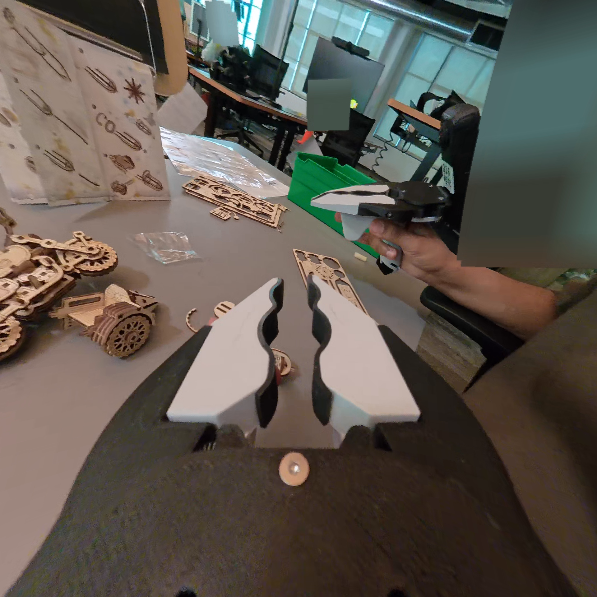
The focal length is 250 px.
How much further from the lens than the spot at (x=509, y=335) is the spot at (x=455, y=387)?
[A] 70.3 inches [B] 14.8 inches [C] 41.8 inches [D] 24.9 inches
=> [C] 41.8 inches
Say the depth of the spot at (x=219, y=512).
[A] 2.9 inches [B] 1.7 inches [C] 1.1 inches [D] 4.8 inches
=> [B] 1.7 inches
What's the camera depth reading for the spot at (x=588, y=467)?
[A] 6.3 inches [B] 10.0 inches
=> [A] 6.3 inches
